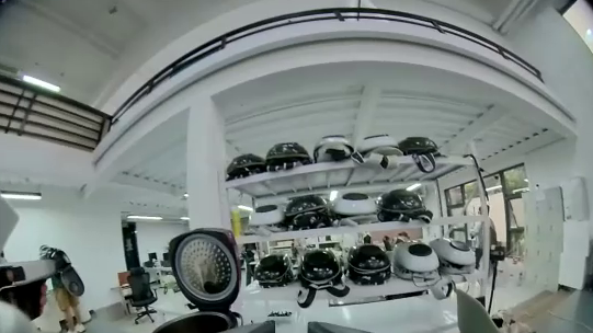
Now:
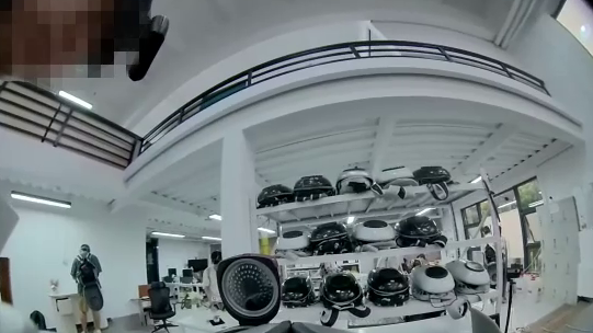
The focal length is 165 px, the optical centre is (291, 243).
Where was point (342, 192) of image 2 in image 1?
[319, 160]
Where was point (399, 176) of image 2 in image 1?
[382, 145]
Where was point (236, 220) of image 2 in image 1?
[203, 195]
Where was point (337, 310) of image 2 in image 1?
[314, 289]
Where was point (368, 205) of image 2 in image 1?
[349, 177]
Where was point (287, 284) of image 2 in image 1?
[263, 262]
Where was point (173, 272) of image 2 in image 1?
[154, 256]
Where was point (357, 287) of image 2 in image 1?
[336, 265]
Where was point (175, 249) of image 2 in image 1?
[155, 232]
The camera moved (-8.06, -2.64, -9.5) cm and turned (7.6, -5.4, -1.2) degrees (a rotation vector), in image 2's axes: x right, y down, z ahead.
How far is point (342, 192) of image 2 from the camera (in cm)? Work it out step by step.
In image 1: (319, 160)
Lens distortion: small
Corrected for the turn = (319, 160) rotated by (-7.6, 5.4, 1.2) degrees = (335, 185)
Shift in x = 335 − 342 = -7 px, too small to triangulate
Estimated depth ≈ 120.6 cm
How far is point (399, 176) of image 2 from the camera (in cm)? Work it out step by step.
In image 1: (382, 145)
Lens distortion: too large to triangulate
Estimated depth ≈ 101.3 cm
